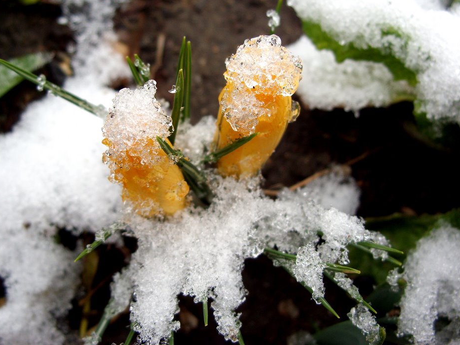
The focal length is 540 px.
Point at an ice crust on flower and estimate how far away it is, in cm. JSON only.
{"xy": [257, 79], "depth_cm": 10.2}
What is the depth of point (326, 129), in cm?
17.5
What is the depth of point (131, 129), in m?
0.102
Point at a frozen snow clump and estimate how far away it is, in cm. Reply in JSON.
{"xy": [136, 126], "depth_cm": 10.3}
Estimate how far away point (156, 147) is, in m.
0.105
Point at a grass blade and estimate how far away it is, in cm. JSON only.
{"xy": [55, 89], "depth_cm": 12.6}
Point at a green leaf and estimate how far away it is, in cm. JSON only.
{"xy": [361, 52], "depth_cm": 15.2}
